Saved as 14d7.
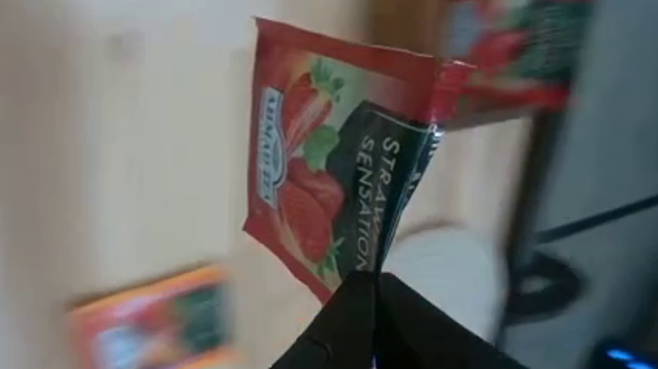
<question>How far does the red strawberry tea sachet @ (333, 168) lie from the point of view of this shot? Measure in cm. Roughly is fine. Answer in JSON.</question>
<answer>{"answer_cm": 12}</answer>
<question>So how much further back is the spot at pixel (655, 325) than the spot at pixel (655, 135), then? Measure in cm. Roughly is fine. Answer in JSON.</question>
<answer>{"answer_cm": 67}</answer>
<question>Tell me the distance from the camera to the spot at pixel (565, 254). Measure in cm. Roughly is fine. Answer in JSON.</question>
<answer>{"answer_cm": 234}</answer>
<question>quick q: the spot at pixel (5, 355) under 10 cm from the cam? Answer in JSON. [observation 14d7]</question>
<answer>{"answer": false}</answer>
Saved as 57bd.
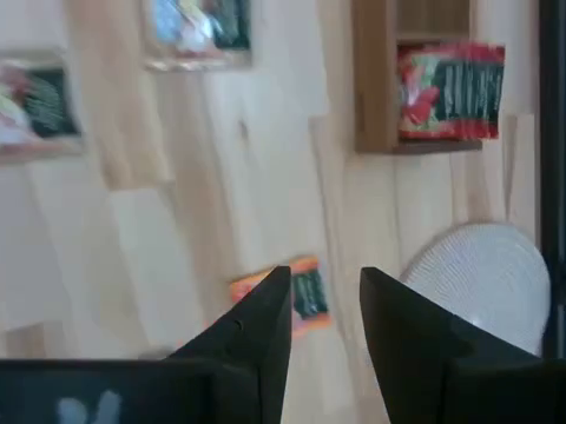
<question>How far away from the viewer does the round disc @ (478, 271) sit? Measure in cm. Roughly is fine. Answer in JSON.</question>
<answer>{"answer_cm": 38}</answer>
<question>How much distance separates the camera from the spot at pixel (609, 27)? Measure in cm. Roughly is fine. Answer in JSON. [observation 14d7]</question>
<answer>{"answer_cm": 193}</answer>
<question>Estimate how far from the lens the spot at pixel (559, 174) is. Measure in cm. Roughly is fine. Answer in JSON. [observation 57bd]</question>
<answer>{"answer_cm": 38}</answer>
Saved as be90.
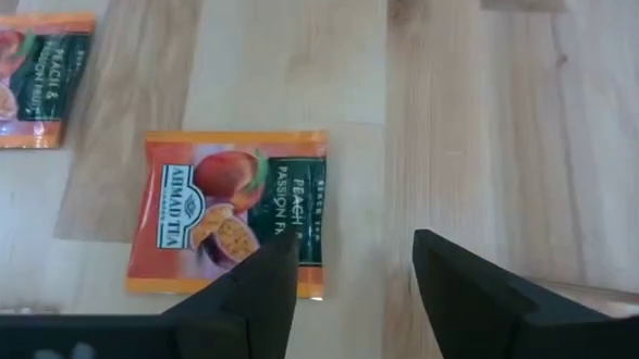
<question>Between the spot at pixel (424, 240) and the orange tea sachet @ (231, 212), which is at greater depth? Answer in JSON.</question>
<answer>{"answer": "orange tea sachet @ (231, 212)"}</answer>
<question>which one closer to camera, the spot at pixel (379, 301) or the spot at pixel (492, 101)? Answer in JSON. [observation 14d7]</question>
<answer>{"answer": "spot at pixel (379, 301)"}</answer>
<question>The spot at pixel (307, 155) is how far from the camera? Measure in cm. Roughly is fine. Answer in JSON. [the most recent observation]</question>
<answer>{"answer_cm": 14}</answer>
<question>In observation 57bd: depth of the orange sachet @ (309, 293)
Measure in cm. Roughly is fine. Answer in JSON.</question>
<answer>{"answer_cm": 33}</answer>
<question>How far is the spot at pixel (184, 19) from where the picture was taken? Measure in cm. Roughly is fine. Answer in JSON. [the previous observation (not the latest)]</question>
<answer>{"answer_cm": 26}</answer>
